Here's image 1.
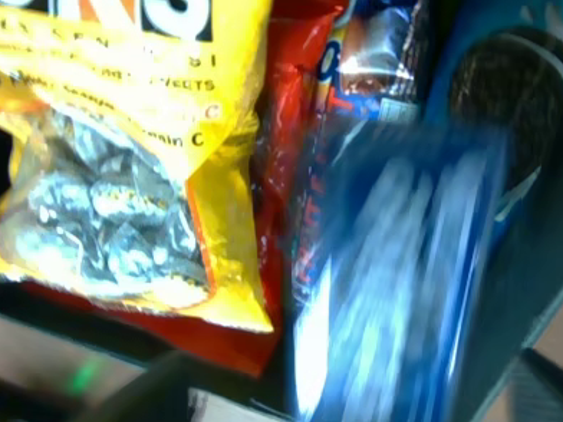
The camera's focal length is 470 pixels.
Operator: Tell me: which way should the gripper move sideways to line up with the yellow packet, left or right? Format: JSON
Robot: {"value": "left"}
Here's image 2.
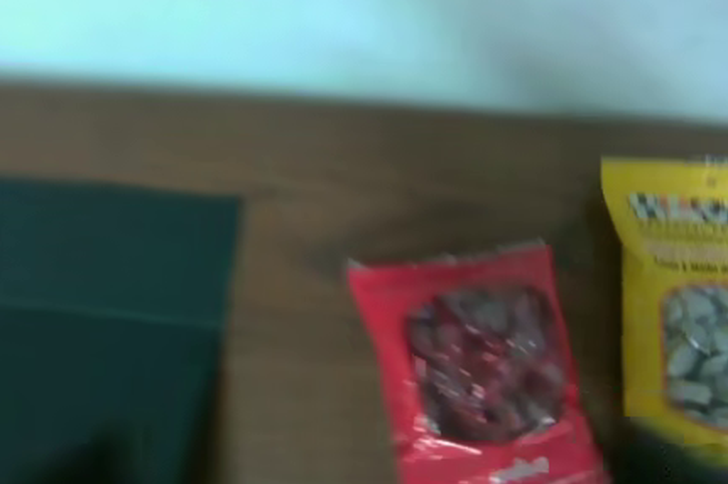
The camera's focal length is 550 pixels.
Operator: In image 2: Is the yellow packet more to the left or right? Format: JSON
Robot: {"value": "right"}
